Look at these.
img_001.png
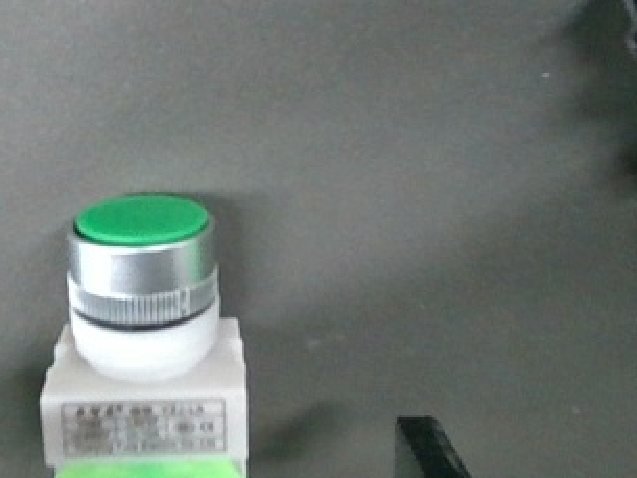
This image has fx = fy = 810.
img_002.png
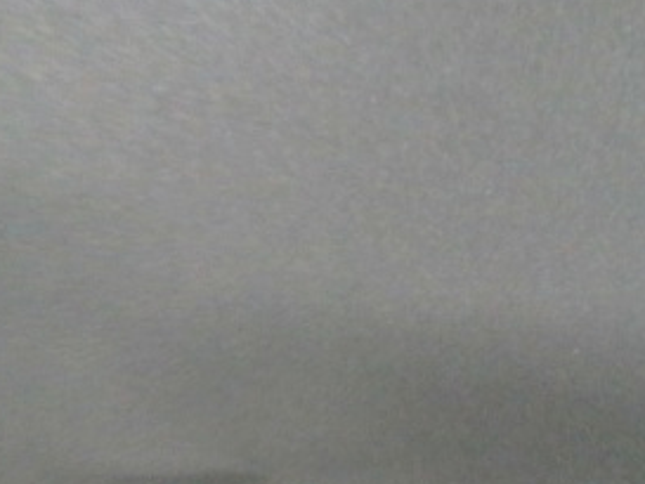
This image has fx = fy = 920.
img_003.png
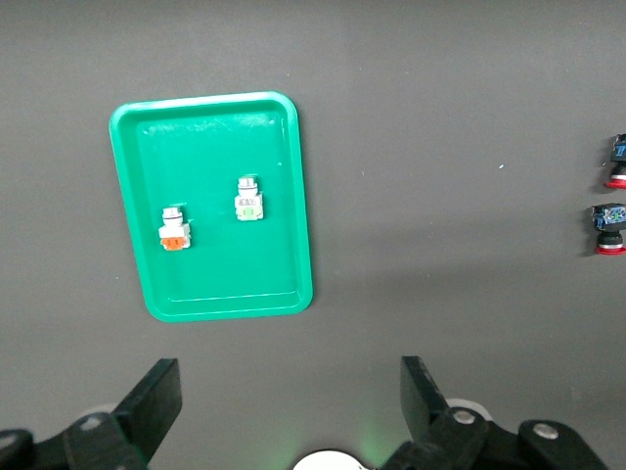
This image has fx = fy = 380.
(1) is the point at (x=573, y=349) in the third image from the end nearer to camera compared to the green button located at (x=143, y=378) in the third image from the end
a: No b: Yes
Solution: a: No
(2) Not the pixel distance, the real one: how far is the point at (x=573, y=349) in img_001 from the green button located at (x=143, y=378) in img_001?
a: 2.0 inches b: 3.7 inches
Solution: b: 3.7 inches
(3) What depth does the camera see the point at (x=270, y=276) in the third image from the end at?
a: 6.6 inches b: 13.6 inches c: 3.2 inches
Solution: a: 6.6 inches
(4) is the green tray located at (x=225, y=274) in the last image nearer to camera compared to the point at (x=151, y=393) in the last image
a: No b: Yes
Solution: a: No
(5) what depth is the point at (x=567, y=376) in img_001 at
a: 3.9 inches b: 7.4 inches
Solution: b: 7.4 inches
